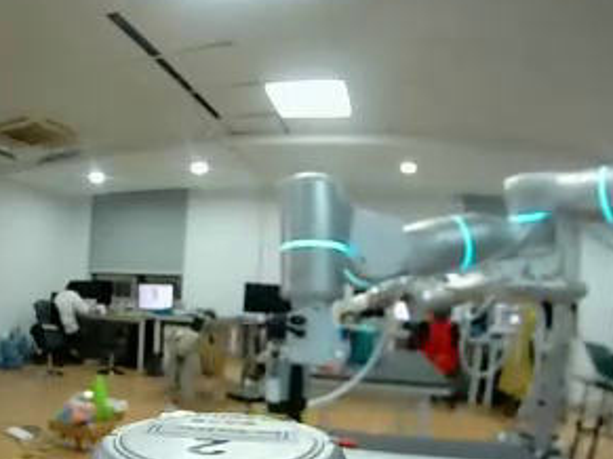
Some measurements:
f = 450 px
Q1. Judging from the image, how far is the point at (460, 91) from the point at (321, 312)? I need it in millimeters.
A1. About 3053 millimeters.

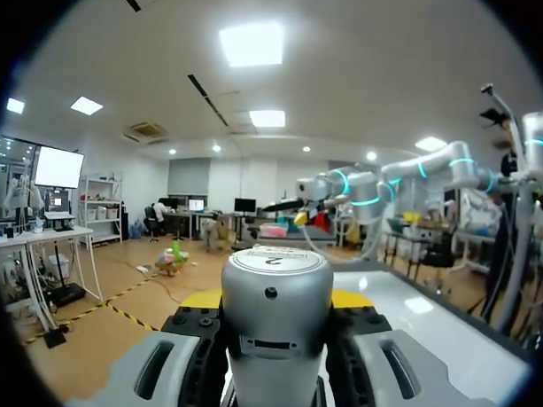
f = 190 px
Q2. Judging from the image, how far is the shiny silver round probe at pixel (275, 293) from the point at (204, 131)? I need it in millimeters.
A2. About 4297 millimeters.

